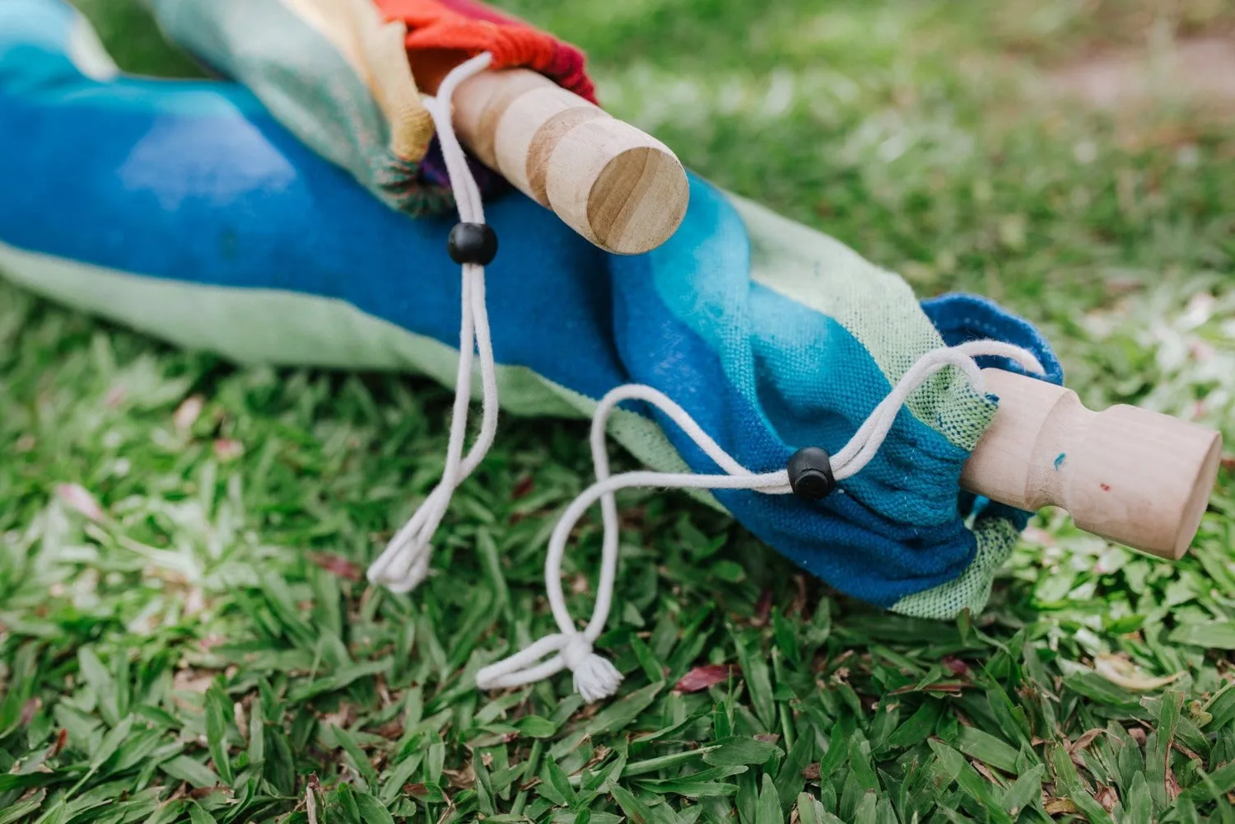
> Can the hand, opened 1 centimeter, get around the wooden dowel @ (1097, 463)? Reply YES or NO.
NO.
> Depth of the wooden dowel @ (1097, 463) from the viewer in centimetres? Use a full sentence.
The photo places the wooden dowel @ (1097, 463) at a depth of 33.0 centimeters.
